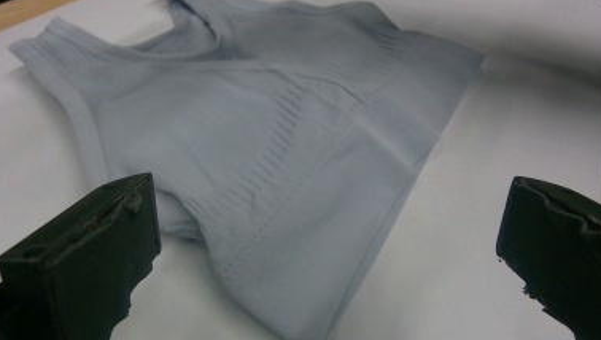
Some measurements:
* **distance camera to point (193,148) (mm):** 207
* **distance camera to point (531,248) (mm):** 78
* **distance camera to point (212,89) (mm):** 230
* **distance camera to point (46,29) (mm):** 275
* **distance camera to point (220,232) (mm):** 176
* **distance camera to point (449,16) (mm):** 386
